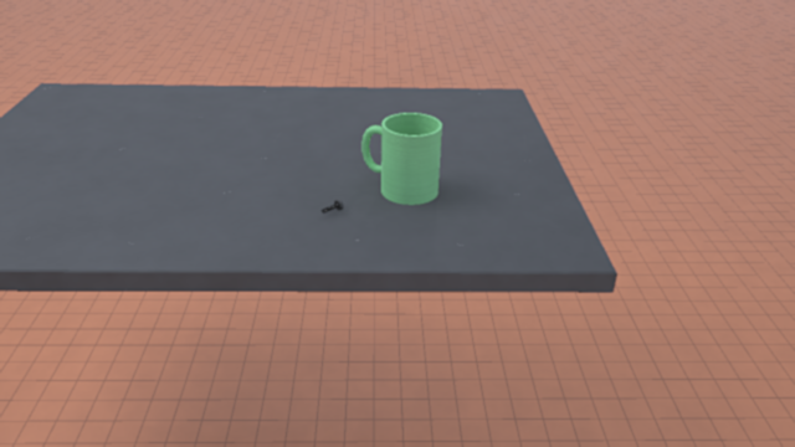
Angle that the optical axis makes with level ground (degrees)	31
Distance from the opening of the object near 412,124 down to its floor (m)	0.094
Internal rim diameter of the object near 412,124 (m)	0.072
